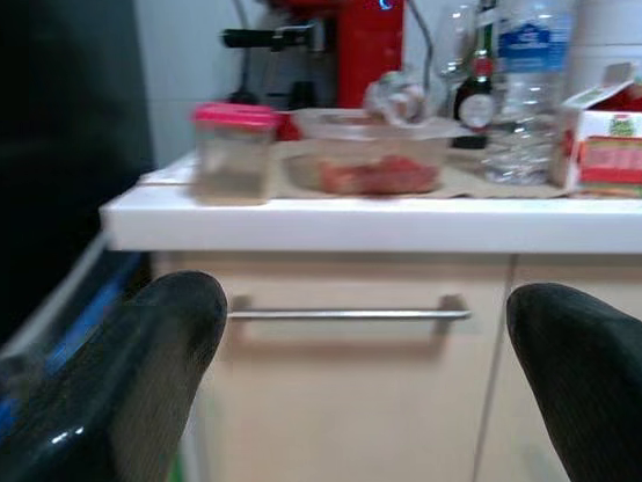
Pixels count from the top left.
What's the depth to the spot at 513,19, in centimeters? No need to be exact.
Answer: Approximately 40 centimeters.
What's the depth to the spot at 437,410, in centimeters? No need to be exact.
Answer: Approximately 47 centimeters.
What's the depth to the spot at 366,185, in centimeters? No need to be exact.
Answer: Approximately 40 centimeters.
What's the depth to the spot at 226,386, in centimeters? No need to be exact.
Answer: Approximately 45 centimeters.
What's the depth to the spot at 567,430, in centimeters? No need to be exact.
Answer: Approximately 8 centimeters.
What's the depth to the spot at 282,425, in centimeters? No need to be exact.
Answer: Approximately 47 centimeters.
